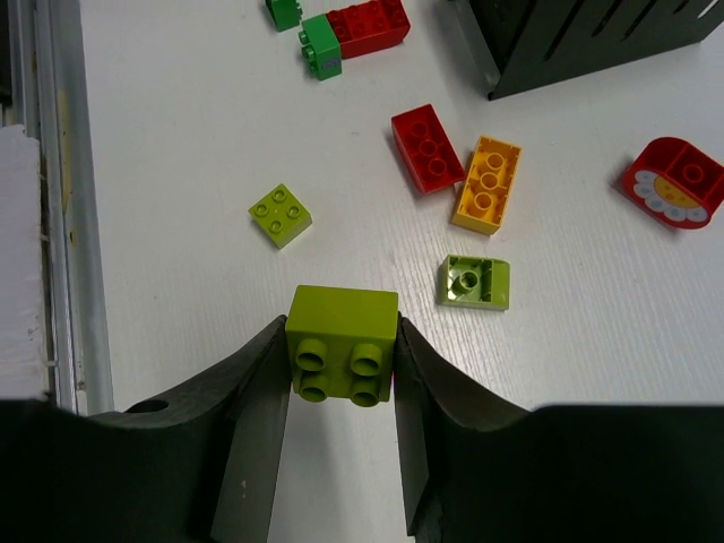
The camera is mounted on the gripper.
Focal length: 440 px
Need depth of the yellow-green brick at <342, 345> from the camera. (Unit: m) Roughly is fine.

0.13 m

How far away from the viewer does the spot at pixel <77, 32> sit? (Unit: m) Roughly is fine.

0.38 m

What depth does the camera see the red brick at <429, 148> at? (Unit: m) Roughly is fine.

0.32 m

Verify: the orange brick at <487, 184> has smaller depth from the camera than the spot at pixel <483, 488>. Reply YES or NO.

NO

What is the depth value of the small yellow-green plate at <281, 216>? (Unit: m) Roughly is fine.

0.31 m

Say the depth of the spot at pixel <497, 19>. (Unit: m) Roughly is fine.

0.33 m

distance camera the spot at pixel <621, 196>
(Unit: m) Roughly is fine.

0.33 m

